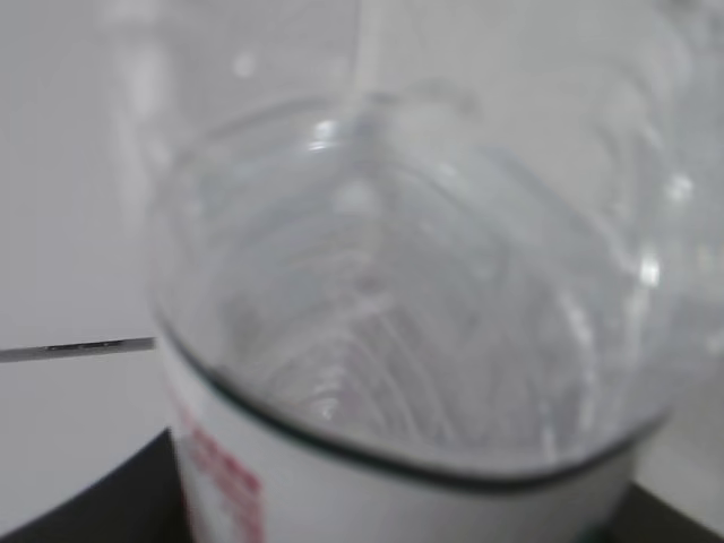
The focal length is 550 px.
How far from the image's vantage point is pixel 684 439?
0.683ft

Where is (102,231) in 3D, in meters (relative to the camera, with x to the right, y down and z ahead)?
(-0.153, -0.013, 0.330)

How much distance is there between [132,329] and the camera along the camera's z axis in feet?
1.114

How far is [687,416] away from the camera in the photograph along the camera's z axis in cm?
20.7

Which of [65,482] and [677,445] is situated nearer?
[677,445]

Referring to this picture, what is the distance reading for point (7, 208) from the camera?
0.315 m

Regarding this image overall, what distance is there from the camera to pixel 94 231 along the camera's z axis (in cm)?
32.9

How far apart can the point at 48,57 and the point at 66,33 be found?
0.056ft

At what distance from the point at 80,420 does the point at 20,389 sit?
37 millimetres

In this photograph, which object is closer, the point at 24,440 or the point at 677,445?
the point at 677,445

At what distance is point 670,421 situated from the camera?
0.215m

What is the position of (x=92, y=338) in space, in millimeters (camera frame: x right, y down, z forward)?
(-160, 51, 332)

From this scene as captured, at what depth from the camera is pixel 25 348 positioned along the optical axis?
325 mm

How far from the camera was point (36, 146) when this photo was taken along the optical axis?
0.318m

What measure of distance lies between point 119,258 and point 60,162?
63 millimetres

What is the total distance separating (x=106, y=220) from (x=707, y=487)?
321 mm
